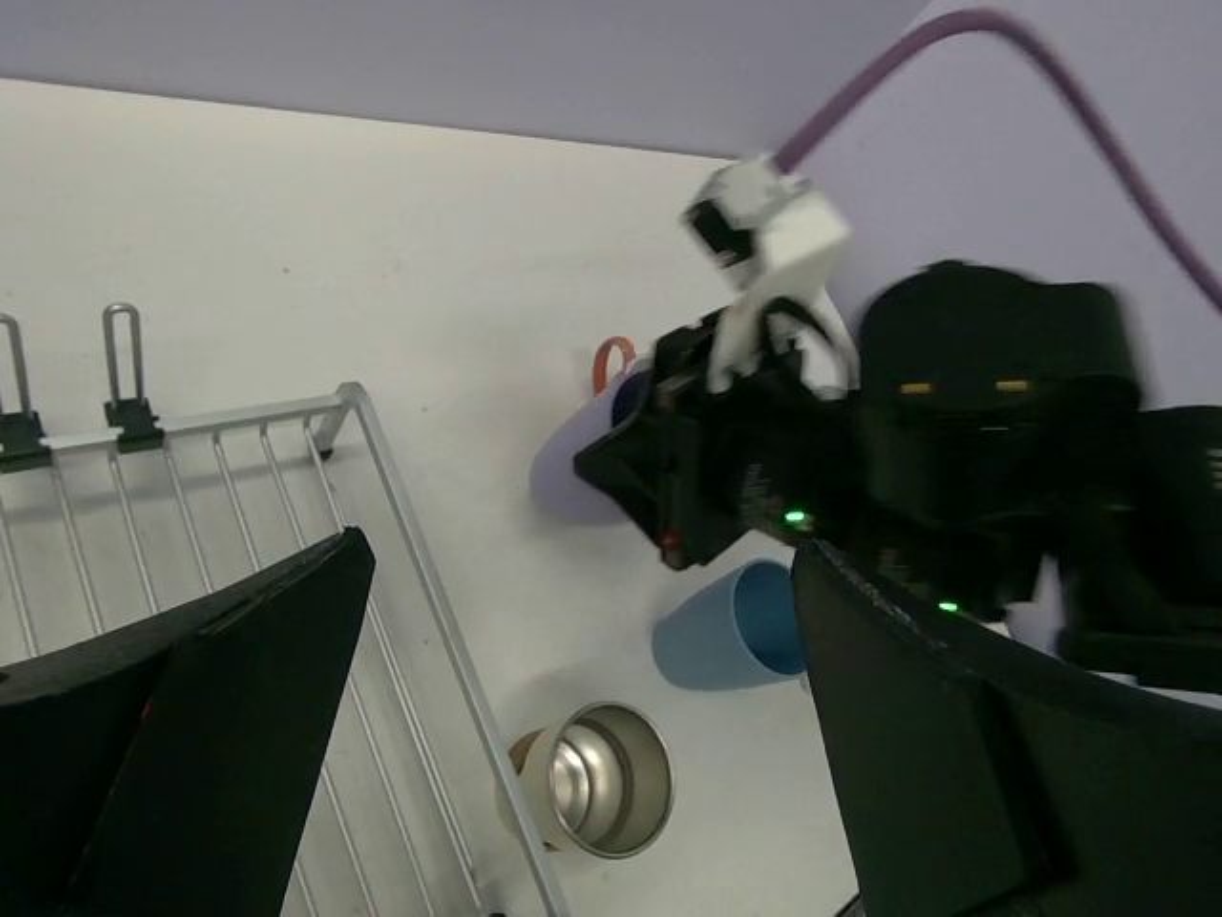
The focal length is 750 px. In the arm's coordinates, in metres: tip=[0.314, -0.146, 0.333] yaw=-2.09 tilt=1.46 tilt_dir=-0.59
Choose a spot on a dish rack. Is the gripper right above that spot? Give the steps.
Dish rack: at (134, 516)
Spot straight below the gripper: (280, 775)
Offset right in the picture ≈ -0.104 m
Offset up in the picture ≈ 0.119 m
Picture right, in the arm's axes = (cos(yaw), sin(yaw)) = (cos(-2.09), sin(-2.09)) = (-0.496, -0.868)
Picture up, in the arm's axes = (-sin(yaw), cos(yaw)) = (0.868, -0.496)
Move = offset right × picture right + offset up × picture up = -0.104 × (-0.496, -0.868) + 0.119 × (0.868, -0.496) = (0.155, 0.031) m
New position = tip + move = (0.314, -0.146) + (0.155, 0.031) = (0.469, -0.115) m
Length of the move = √(0.155² + 0.031²) = 0.158 m
Lined up (within 0.02 m)? 0.158 ≥ 0.02, so no
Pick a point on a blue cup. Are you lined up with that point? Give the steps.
Blue cup: at (732, 639)
Spot straight below the gripper: (280, 775)
Offset right in the picture ≈ 0.228 m
Offset up in the picture ≈ 0.087 m
Picture right, in the arm's axes = (cos(yaw), sin(yaw)) = (cos(-2.09), sin(-2.09)) = (-0.496, -0.868)
Picture up, in the arm's axes = (-sin(yaw), cos(yaw)) = (0.868, -0.496)
Move = offset right × picture right + offset up × picture up = 0.228 × (-0.496, -0.868) + 0.087 × (0.868, -0.496) = (-0.038, -0.241) m
New position = tip + move = (0.314, -0.146) + (-0.038, -0.241) = (0.276, -0.387) m
Length of the move = √((-0.038)² + (-0.241)²) = 0.244 m
Lined up (within 0.02 m)? 0.244 ≥ 0.02, so no
